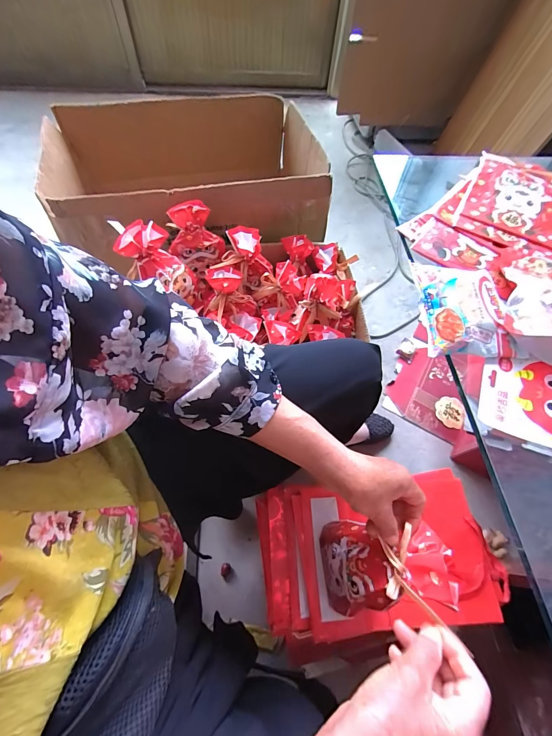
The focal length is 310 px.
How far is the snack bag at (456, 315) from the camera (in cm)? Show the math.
Endpoints: (431, 265), (432, 357)
True size ≈ 10.5 cm
Size in pixels = √((432 - 431)² + (357 - 265)²) = 92 px
Distance from the camera = focal length × true size / size in pixels = 310 × 10.5 / 92 = 35.4 cm
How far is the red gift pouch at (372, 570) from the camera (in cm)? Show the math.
Endpoints: (324, 526), (443, 624)
True size ≈ 18.5 cm
Size in pixels = √((443 - 324)² + (624 - 526)²) = 154 px
Distance from the camera = focal length × true size / size in pixels = 310 × 18.5 / 154 = 37.2 cm
